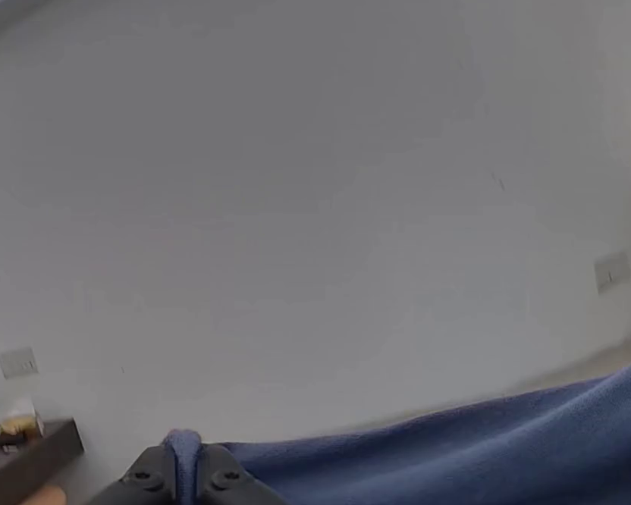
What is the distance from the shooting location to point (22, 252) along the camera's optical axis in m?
1.30

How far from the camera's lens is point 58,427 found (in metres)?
1.23

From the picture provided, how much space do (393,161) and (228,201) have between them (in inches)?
21.21

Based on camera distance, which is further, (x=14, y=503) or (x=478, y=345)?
(x=478, y=345)

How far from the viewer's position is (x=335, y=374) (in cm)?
134.7

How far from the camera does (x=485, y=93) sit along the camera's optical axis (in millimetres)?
1366

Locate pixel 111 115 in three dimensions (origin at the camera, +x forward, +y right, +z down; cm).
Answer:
(131.9, -67.7, -48.5)

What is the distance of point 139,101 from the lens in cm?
132.3

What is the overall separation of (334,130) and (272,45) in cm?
35.5

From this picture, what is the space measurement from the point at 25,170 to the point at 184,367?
3.066 ft

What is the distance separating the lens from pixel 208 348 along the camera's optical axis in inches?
52.47

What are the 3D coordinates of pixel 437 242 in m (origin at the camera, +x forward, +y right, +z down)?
(1.359, 0.389, -0.033)

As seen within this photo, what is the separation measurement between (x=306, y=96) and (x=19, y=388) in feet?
4.91

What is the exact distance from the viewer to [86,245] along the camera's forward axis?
1317 millimetres

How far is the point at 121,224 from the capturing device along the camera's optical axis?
4.334 ft

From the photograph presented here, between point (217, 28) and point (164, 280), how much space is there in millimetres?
887

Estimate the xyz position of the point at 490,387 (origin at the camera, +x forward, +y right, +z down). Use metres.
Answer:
(1.365, 0.608, 0.435)

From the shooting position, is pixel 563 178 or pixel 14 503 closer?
pixel 14 503

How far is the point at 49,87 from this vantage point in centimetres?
130.9

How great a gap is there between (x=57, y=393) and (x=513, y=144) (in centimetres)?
182.4
